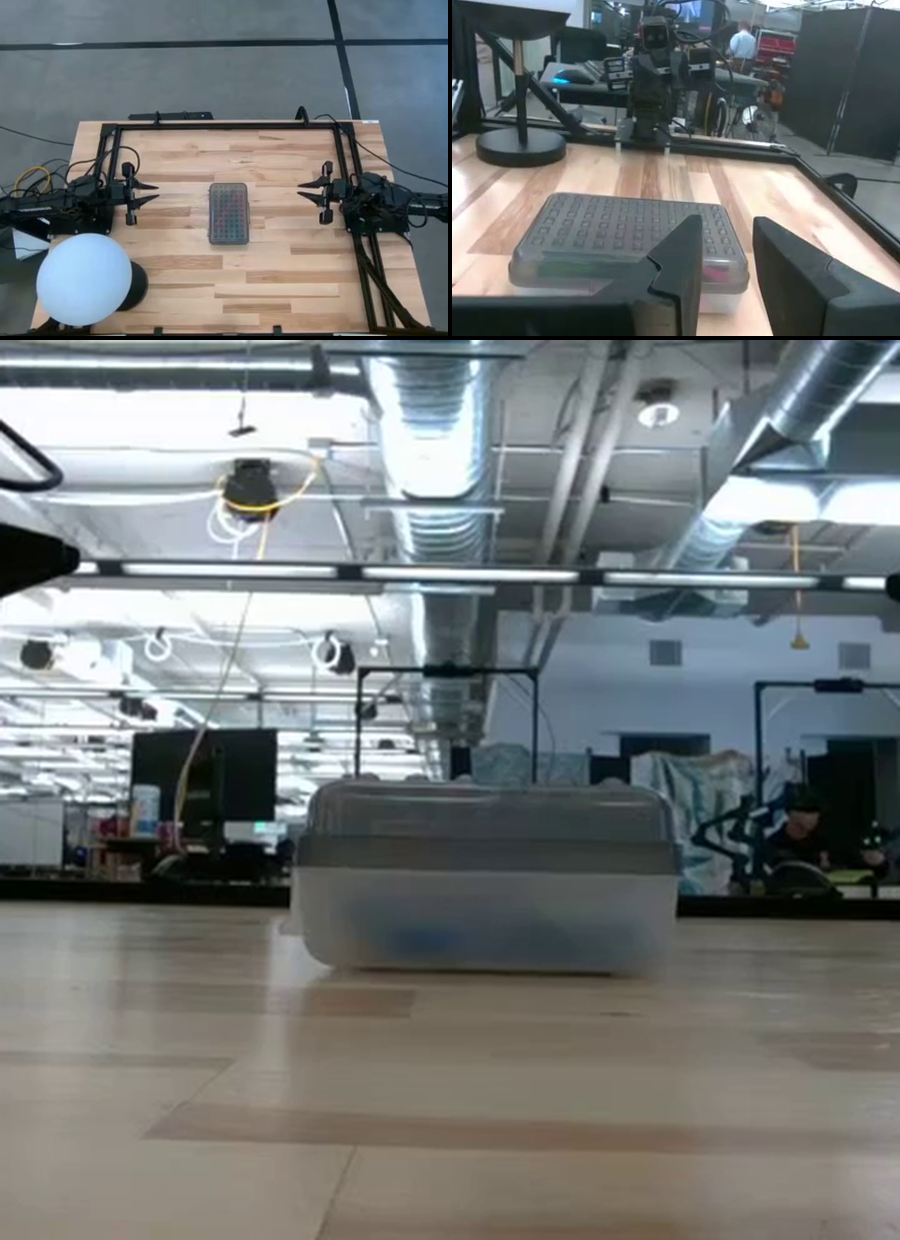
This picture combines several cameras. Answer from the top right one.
From where the camera stands, is the school supplies @ 711,277 or the spot at 873,85 closer? Use a full sentence.
Of the two, the school supplies @ 711,277 and the spot at 873,85, the one nearest the camera is the school supplies @ 711,277.
Along the viewing direction, how far away is the spot at 454,172 in inches? Use a full sentence.
From where the picture was taken, the spot at 454,172 is about 21.4 inches away.
Estimate how far from the lens the spot at 551,141 is. I need it in inches. Use a full sentence.
Looking through the camera, the spot at 551,141 is about 26.2 inches away.
